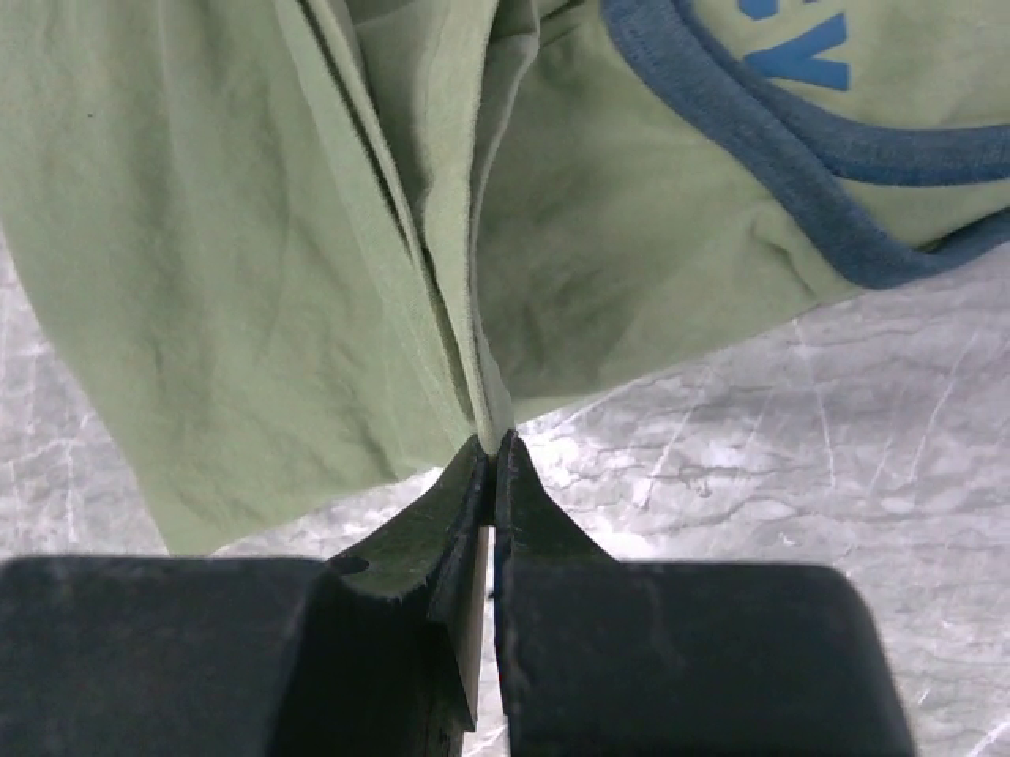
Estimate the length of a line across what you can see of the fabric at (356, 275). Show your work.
Real span ≈ 31.3 cm
Edges: (21, 275), (928, 275)
Apparent span = 928 − 21 = 907 px
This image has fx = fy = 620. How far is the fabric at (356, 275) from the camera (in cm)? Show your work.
Distance from the camera = focal length × real span ÷ apparent span = 620 × 31.3 ÷ 907 = 21.4 cm
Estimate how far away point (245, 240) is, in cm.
21.8
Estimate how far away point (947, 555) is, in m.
0.202
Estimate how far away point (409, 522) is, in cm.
9.3
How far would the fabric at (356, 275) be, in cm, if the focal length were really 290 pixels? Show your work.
Distance from the camera = focal length × real span ÷ apparent span = 290 × 31.3 ÷ 907 = 10.0 cm
